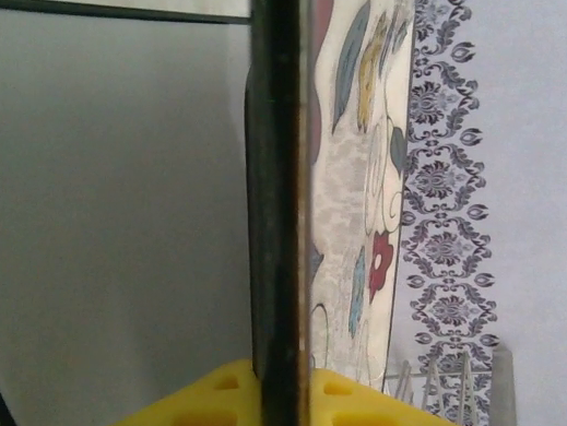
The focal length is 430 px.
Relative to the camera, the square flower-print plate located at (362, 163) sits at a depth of 0.137 m.
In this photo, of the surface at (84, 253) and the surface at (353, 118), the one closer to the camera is the surface at (353, 118).
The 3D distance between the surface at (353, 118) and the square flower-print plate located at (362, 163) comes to 0.023 m.
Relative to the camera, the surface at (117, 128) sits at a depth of 0.155 m.
